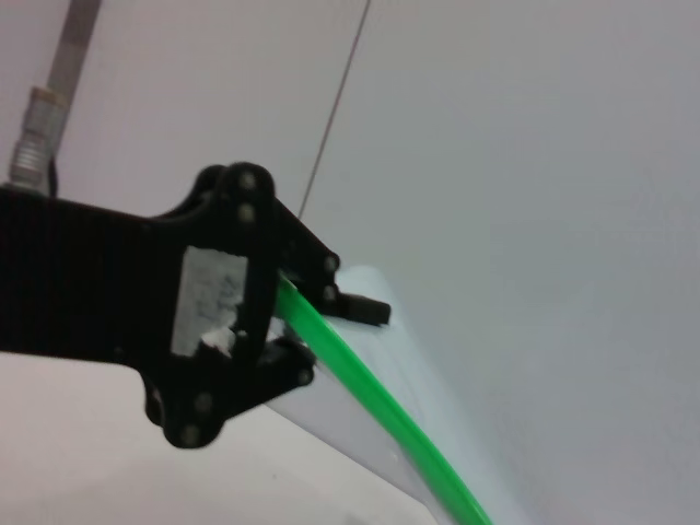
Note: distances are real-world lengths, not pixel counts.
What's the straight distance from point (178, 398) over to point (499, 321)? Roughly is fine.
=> 0.33 metres
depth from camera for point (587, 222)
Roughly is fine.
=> 0.46 metres
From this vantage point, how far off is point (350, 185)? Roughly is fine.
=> 0.57 metres
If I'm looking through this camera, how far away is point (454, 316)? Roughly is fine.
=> 0.50 metres
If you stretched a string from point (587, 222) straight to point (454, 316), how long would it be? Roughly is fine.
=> 0.12 metres
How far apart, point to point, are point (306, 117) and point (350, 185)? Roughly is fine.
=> 0.09 metres
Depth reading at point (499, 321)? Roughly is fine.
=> 0.48 metres
